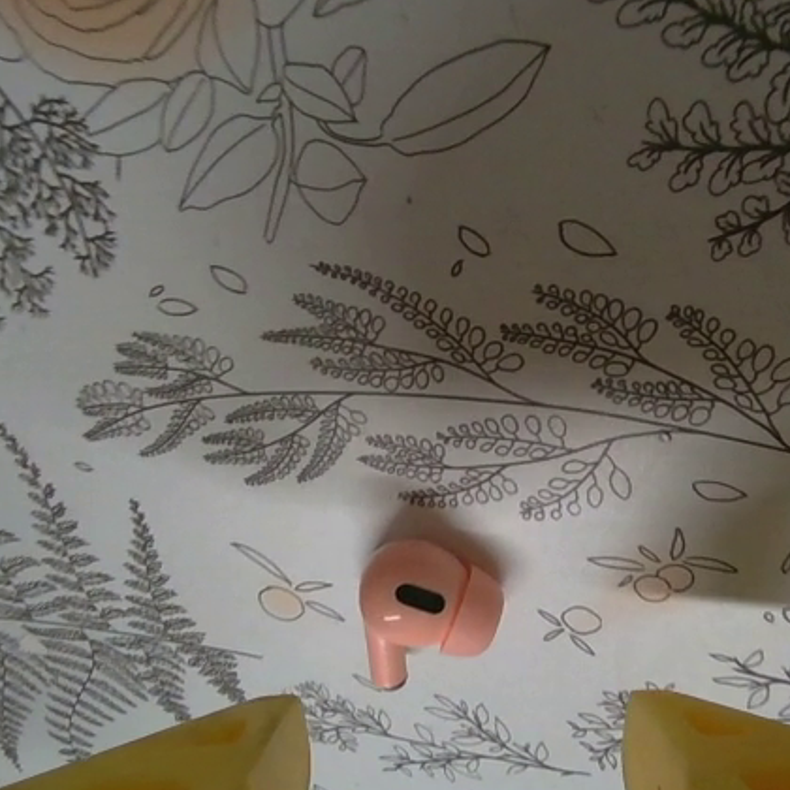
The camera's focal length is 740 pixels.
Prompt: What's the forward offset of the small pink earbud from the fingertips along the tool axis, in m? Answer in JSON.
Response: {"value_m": 0.014}

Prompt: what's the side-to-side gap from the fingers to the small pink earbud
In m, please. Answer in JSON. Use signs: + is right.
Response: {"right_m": -0.006}

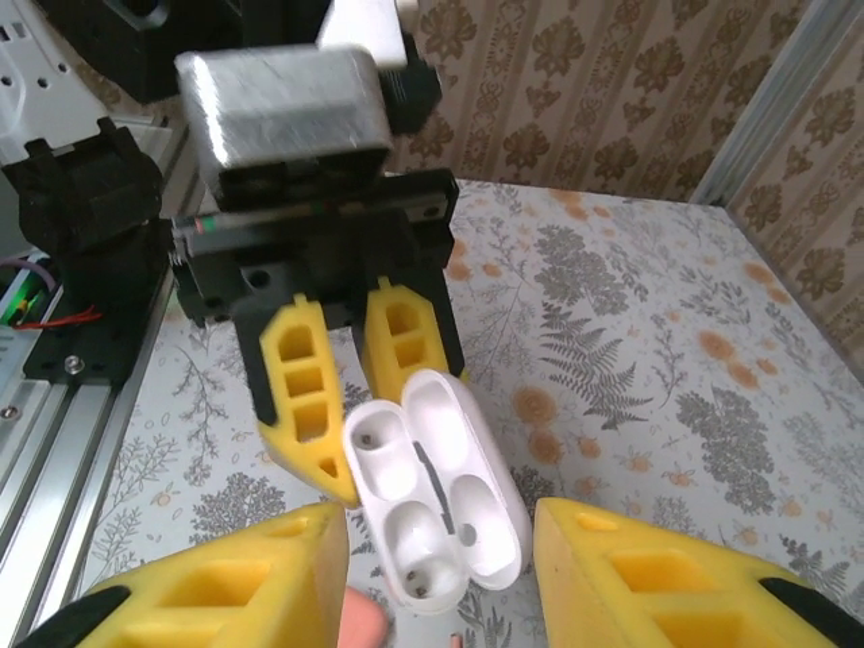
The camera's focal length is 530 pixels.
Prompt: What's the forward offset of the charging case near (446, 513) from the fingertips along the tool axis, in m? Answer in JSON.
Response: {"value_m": 0.037}

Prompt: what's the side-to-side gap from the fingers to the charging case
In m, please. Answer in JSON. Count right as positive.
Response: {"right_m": 0.002}

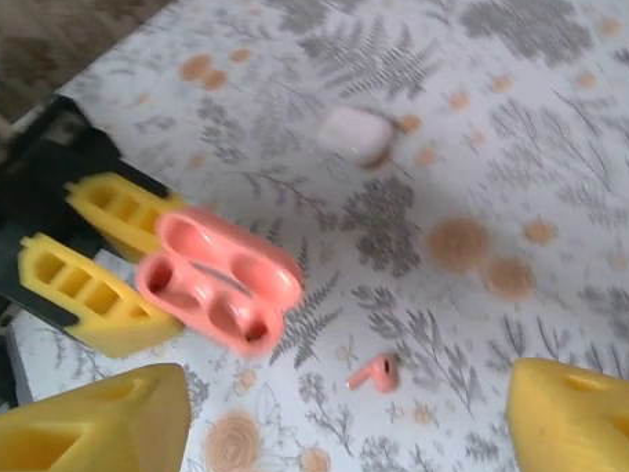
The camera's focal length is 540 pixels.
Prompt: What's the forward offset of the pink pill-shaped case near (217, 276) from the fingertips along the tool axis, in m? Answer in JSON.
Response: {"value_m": 0.102}

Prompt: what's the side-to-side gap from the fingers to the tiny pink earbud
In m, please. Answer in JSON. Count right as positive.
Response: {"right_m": 0.024}

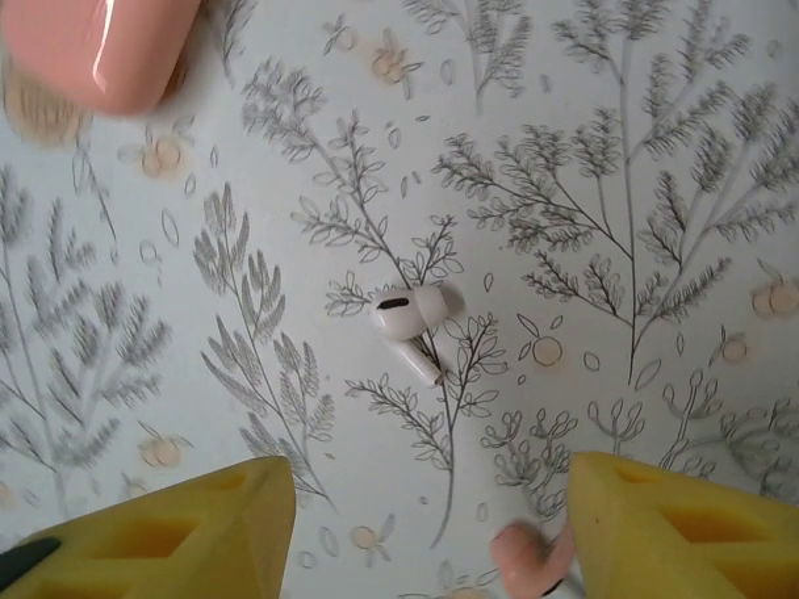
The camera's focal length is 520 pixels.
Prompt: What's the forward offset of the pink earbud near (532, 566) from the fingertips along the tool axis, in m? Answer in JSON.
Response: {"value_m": 0.036}

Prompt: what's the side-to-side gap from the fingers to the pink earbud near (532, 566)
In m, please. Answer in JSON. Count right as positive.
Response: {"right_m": 0.033}

